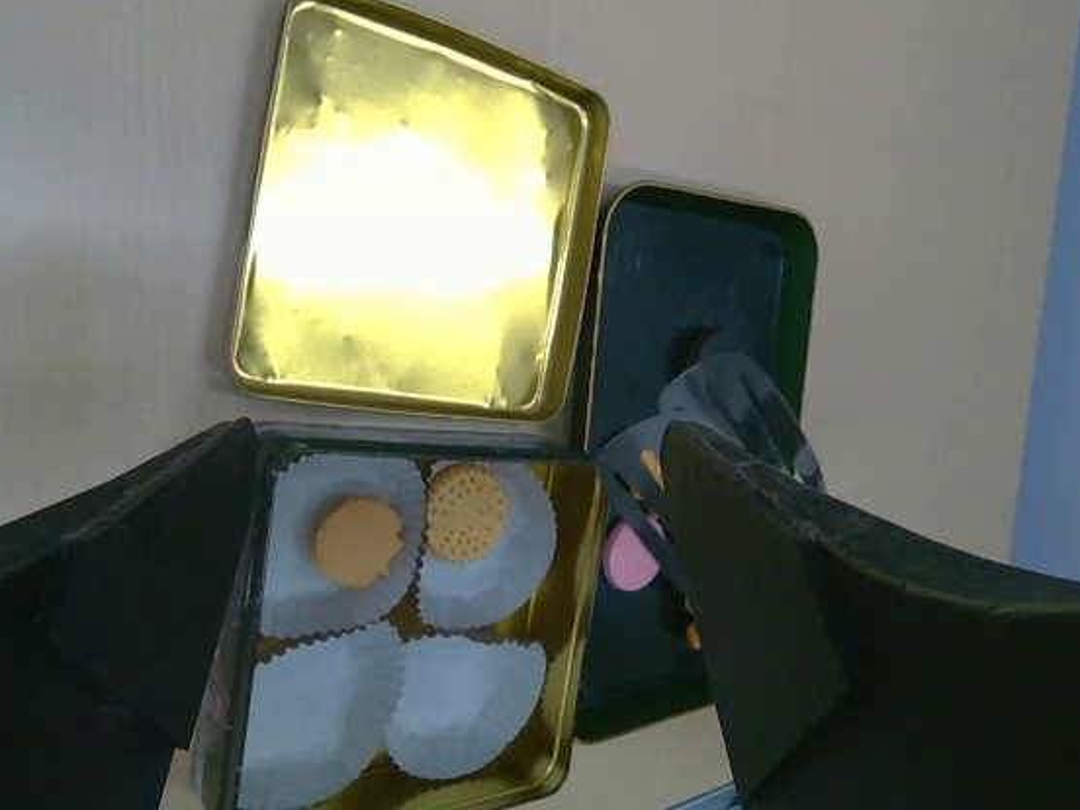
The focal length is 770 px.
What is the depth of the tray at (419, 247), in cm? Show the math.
Physical size ≈ 18.0 cm
Edge pixels: (391, 409), (457, 29)
Size in the image = √((457 - 391)² + (409 - 29)²) = 386 px
Depth = focal length × physical size / size in the image = 770 × 18.0 / 386 = 35.9 cm
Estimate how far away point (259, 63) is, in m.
0.316
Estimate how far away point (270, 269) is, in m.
0.327
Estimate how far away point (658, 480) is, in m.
0.432
